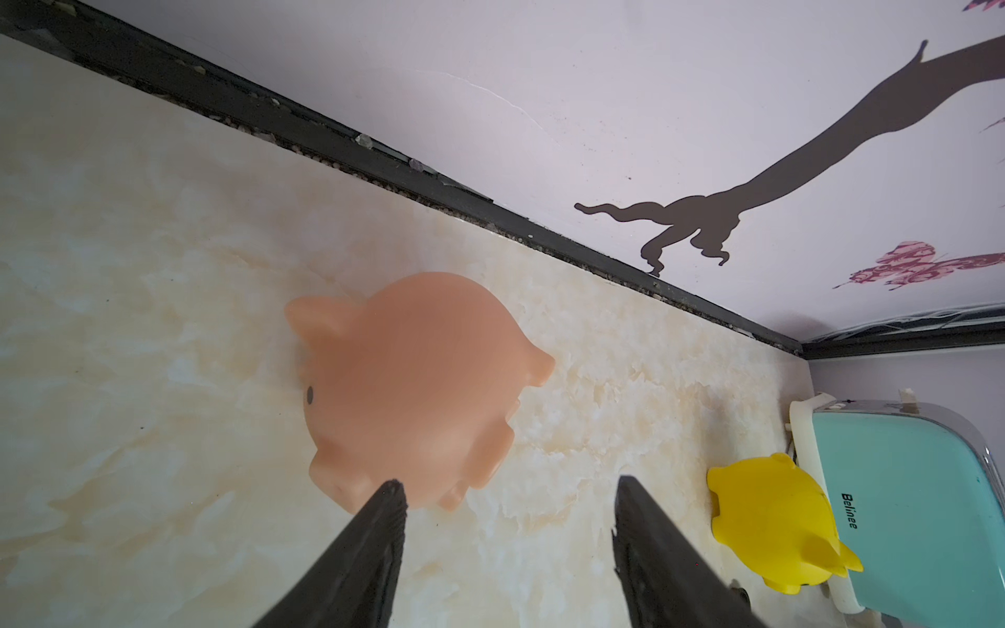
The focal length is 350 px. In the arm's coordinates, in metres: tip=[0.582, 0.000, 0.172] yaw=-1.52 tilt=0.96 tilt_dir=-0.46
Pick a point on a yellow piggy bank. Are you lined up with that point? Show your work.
Yellow piggy bank: pixel (776, 524)
Spot straight below the gripper: (363, 460)
Error right in the picture: about 0.390 m
Error up in the picture: about -0.069 m
Picture right, in the arm's axes = (cos(yaw), sin(yaw)) = (cos(-1.52), sin(-1.52)) = (0.051, -0.999)
Picture up, in the arm's axes = (-sin(yaw), cos(yaw)) = (0.999, 0.051)
Move = error right * picture right + error up * picture up = 0.390 * (0.051, -0.999) + (-0.069) * (0.999, 0.051) = (-0.049, -0.393) m
Target = tip + move = (0.582, 0.000) + (-0.049, -0.393) = (0.533, -0.393) m
Length of the move = sqrt((-0.049)^2 + (-0.393)^2) = 0.396 m
Lined up (within 0.02 m)? 0.396 >= 0.02, so no
